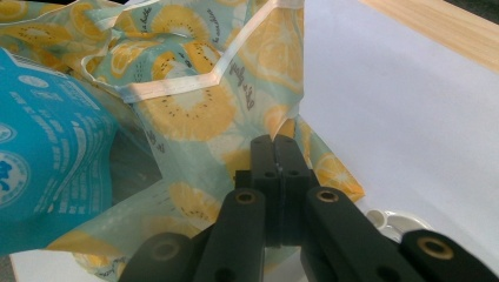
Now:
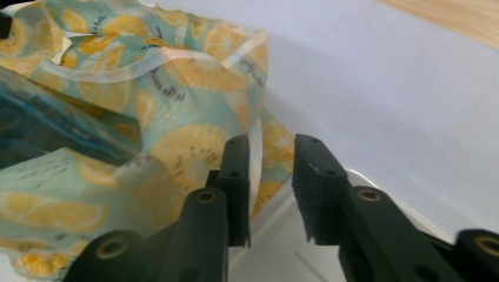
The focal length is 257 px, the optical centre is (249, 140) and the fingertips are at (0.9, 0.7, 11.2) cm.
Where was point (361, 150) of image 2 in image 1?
[419, 196]
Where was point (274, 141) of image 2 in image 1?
[333, 175]
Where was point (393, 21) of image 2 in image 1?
[457, 68]
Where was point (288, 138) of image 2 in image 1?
[346, 174]
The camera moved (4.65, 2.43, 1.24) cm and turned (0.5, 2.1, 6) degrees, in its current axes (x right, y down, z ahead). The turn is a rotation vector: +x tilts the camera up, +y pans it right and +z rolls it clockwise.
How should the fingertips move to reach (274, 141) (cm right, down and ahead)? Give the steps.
Match in image 1: (333, 175)
Lens distortion: small
Corrected for the turn = (333, 175) rotated by (-0.5, -2.1, -6) degrees = (326, 168)
Parallax in x = 326 - 274 = 52 px
Pixels from centre = 326 - 249 = 77 px
Depth = (focal length * move right - pixels from centre * move ahead) / parallax = (257 * 4.65 - 77 * 1.24) / 52 = (1195.05 - 95.48) / 52 = 1099.57 / 52 = 21.1 cm
Right of the camera = (x - centre x) * depth / focal length = (274 - 249) * 21.1 / 257 = 2.1 cm
Down from the camera = (y - centre y) * depth / focal length = (141 - 140) * 21.1 / 257 = 0.1 cm
Offset = (right, down, depth) - fingertips = (2.1, 0.1, 21.1) - (0.9, 0.7, 11.2) = (1.2, -0.6, 9.9) cm
Would closing now pinch that exact spot? no
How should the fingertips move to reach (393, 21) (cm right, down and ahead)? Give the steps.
Match in image 1: (457, 68)
Lens distortion: small
Corrected for the turn = (457, 68) rotated by (-0.5, -2.1, -6) degrees = (433, 52)
Parallax in x = 433 - 393 = 40 px
Pixels from centre = 433 - 249 = 184 px
Depth = (focal length * move right - pixels from centre * move ahead) / parallax = (257 * 4.65 - 184 * 1.24) / 40 = (1195.05 - 228.16) / 40 = 966.89 / 40 = 24.2 cm
Right of the camera ≈ 13.7 cm
Down from the camera ≈ -11.4 cm
Offset = (right, down, depth) - fingertips = (13.7, -11.4, 24.2) - (0.9, 0.7, 11.2) = (12.8, -12.1, 13.0) cm
Would closing now pinch that exact spot? no
